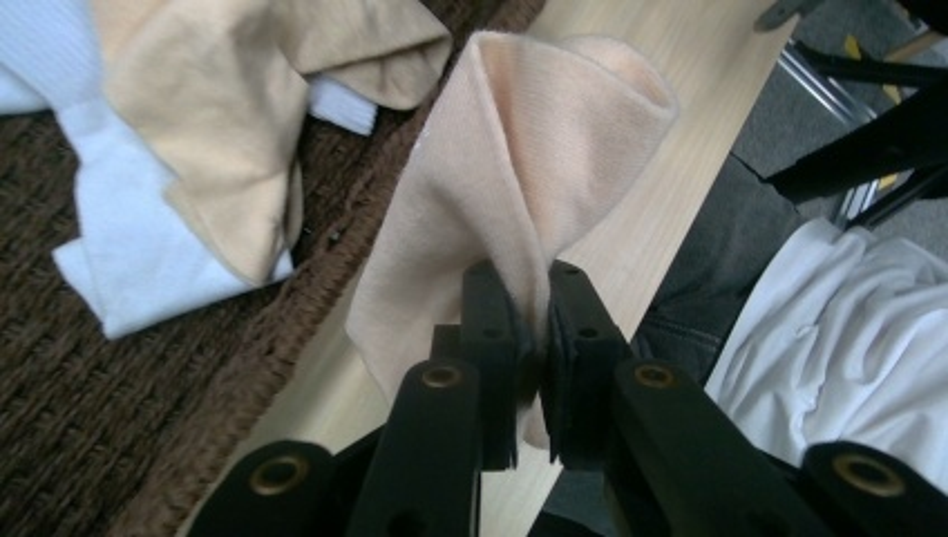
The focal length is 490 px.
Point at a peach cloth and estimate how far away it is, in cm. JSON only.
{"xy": [526, 191], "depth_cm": 9.1}
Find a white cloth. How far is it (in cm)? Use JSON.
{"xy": [124, 224], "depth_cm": 20.3}
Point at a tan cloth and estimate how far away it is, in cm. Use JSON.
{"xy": [244, 124], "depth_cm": 20.4}
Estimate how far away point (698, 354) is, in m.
0.389
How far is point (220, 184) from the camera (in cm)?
20.8
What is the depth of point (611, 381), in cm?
7.7
